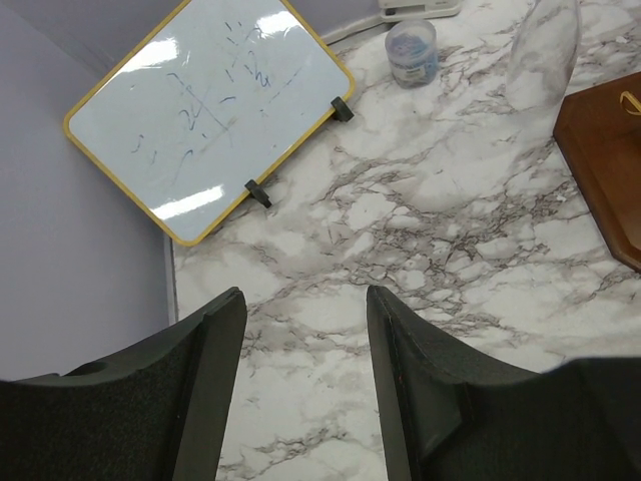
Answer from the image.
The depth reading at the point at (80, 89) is 508 mm.
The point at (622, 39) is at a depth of 436 mm.
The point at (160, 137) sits 468 mm from the camera.
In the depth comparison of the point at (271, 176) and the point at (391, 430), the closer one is the point at (391, 430).
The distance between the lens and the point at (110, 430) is 55 mm.
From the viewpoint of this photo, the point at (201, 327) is 101 mm away.
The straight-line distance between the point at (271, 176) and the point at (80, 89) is 275 mm.
